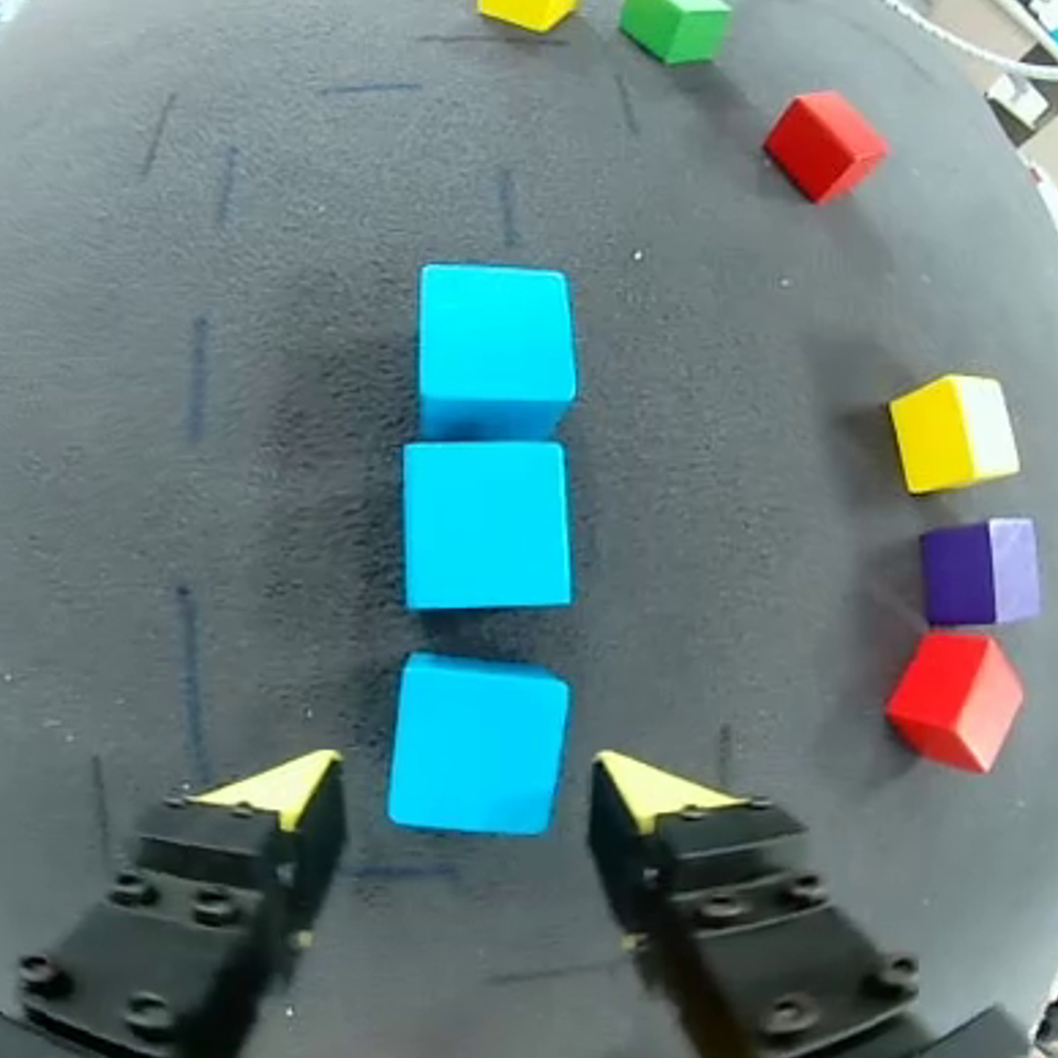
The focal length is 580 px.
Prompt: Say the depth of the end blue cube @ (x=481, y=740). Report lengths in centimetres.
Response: Relative to the camera, the end blue cube @ (x=481, y=740) sits at a depth of 10 centimetres.

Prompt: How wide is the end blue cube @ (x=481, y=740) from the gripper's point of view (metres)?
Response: In reality, the end blue cube @ (x=481, y=740) is 0.03 metres wide.

